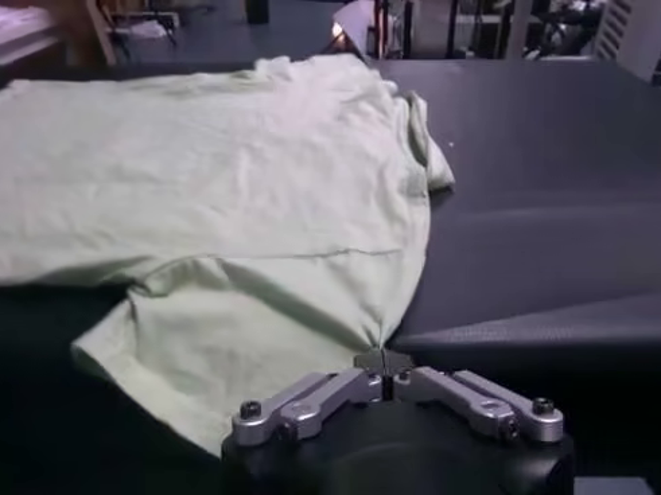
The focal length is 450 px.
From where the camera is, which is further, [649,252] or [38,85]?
[38,85]

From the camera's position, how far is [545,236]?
0.32 meters

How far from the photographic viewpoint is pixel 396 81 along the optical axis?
2.061ft

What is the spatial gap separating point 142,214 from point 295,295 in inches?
6.29

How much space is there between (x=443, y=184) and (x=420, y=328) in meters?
0.17

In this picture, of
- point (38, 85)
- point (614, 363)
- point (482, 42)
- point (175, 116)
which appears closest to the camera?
point (614, 363)

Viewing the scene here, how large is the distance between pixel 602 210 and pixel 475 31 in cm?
382.1

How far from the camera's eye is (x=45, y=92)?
621 millimetres

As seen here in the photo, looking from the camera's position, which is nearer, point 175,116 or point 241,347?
point 241,347

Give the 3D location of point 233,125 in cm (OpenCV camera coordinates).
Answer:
(-10.5, -13.3, 49.4)

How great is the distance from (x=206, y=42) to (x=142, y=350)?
4611 mm

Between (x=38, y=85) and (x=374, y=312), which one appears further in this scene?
(x=38, y=85)

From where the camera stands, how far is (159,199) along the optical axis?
369mm

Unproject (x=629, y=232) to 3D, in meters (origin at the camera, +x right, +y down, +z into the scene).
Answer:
(0.228, -0.012, 0.321)

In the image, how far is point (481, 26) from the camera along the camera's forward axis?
3542 mm

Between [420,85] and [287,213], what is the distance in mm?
365

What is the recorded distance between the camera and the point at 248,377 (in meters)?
0.26

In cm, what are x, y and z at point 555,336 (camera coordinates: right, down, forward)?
(12.9, 5.1, 24.5)

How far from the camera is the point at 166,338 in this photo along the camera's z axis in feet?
0.82

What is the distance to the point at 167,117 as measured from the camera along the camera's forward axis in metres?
0.53

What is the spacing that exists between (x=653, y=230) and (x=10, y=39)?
1261 mm

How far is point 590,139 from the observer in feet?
1.48

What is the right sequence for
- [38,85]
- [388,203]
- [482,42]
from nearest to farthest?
1. [388,203]
2. [38,85]
3. [482,42]
